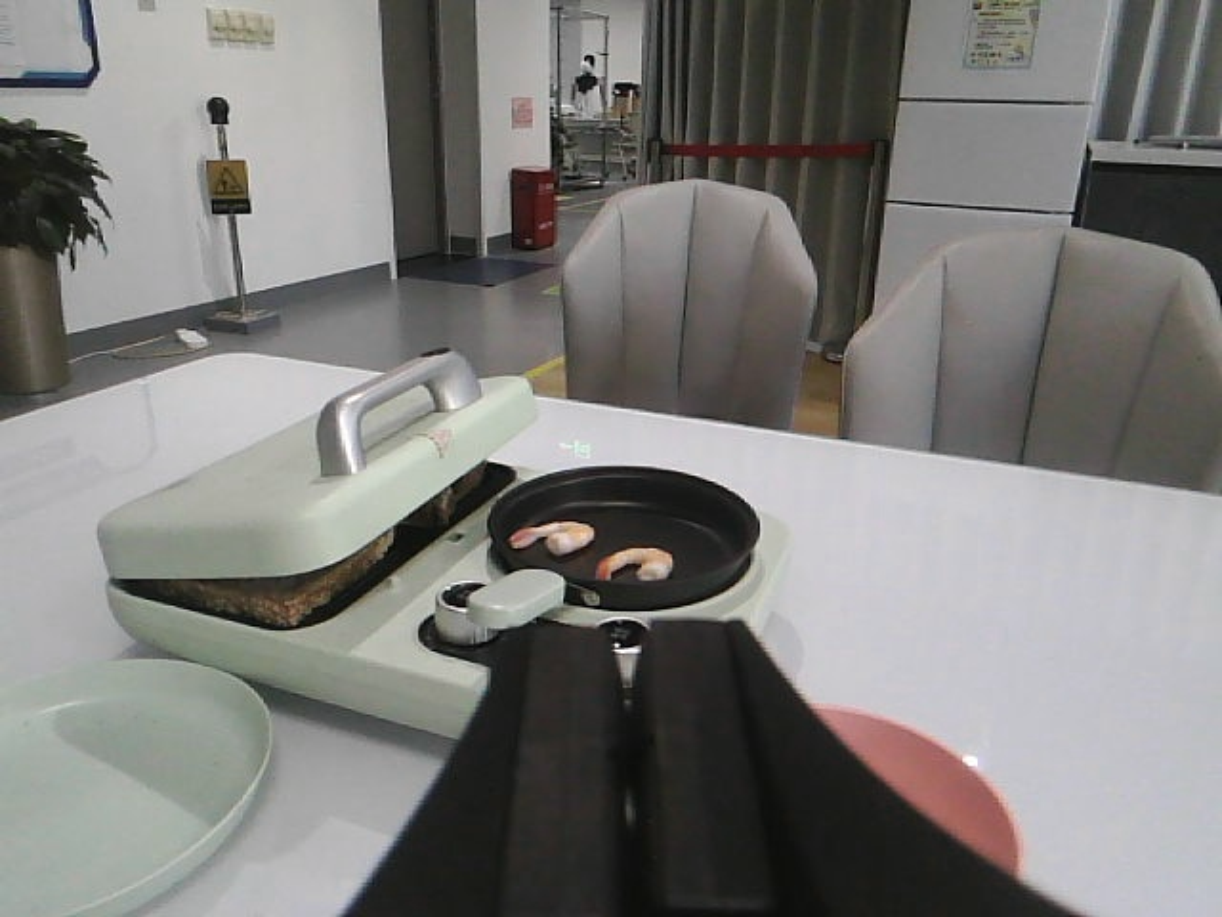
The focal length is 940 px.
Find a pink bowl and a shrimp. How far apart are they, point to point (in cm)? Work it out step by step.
Pink bowl: at (913, 765), depth: about 42.0 cm
Shrimp: at (655, 562), depth: about 54.3 cm
Gap across the image: about 13.0 cm
Depth gap = 54.3 - 42.0 = 12.3 cm
Straight-line distance = sqrt(gap across the image^2 + depth gap^2) = sqrt(13.0^2 + 12.3^2) = 17.9 cm
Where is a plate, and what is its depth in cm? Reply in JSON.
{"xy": [134, 759], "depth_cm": 46.8}
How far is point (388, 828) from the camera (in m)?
0.43
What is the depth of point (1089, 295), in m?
1.24
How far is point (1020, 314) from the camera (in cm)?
128.3
